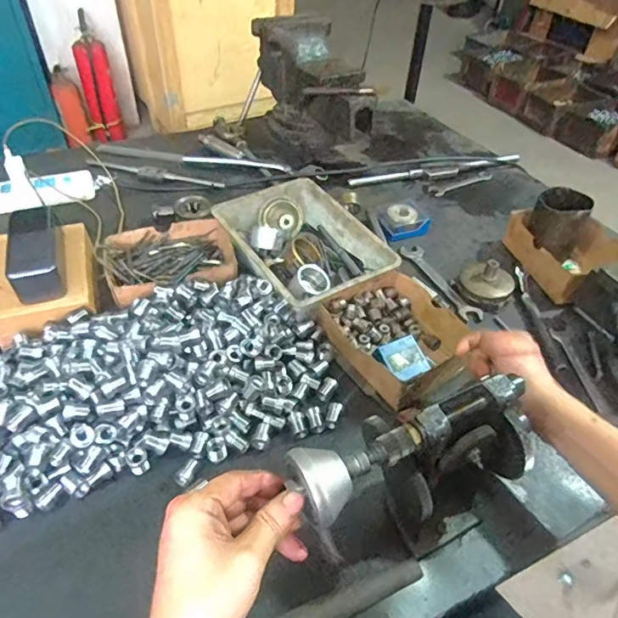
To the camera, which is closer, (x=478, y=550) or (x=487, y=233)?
(x=478, y=550)

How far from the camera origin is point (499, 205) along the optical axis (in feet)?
2.94

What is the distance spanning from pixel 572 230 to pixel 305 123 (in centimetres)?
55.8

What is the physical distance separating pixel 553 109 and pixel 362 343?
2468mm

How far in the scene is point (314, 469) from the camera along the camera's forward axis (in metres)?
0.31

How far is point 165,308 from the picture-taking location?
602 millimetres

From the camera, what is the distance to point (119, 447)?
500 mm

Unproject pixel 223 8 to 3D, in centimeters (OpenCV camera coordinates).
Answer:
(-34.3, -120.8, 194.8)

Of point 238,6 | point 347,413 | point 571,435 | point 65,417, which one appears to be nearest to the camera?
point 571,435

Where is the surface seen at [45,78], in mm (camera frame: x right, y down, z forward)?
(-1079, -943, 1986)

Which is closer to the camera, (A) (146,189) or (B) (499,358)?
(B) (499,358)

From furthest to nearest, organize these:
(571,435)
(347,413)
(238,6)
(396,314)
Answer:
(238,6), (396,314), (347,413), (571,435)

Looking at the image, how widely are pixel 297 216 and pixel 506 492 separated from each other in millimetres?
477

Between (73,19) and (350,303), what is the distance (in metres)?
2.17

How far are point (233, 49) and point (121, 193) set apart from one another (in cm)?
152.9

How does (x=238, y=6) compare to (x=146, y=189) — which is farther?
(x=238, y=6)

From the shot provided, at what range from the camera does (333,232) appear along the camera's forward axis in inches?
29.62

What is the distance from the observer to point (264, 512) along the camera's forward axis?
0.30m

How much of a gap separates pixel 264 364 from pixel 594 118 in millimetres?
2510

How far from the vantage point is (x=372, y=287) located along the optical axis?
67.0cm

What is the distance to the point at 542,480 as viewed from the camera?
51.3 cm

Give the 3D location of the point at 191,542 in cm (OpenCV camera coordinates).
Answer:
(-6.6, 13.1, 27.3)

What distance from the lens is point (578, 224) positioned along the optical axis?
70.7 cm
